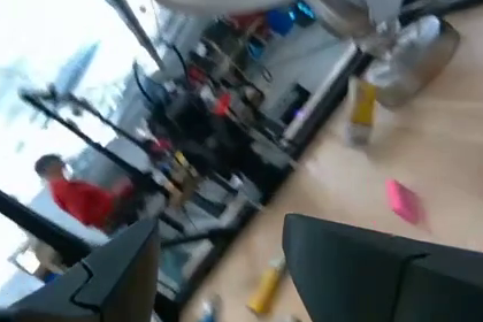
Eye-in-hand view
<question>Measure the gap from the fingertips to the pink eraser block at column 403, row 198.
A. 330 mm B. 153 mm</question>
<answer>A. 330 mm</answer>
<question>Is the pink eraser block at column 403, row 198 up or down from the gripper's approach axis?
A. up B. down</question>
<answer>B. down</answer>
